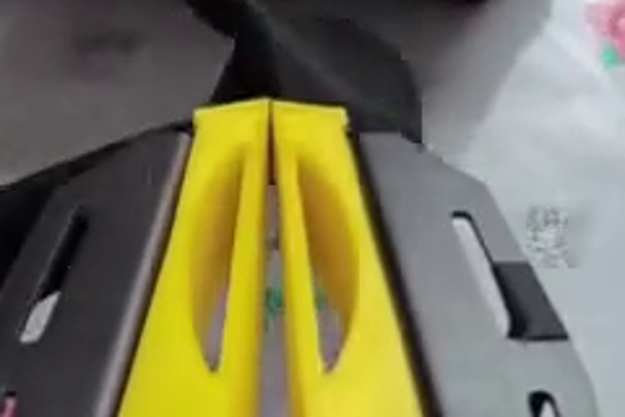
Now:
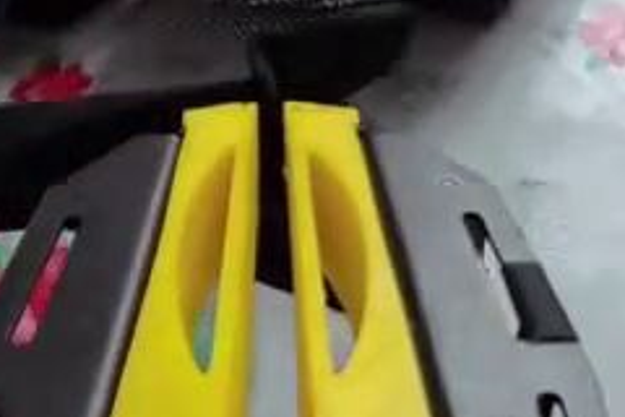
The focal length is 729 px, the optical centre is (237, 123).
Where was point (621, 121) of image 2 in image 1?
out of view
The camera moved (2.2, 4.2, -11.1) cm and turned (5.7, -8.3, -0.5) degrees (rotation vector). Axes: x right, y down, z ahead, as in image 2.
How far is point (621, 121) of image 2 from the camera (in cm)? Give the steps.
Same point in image 1: out of view, so can't triangulate
Estimated depth ≈ 42.5 cm
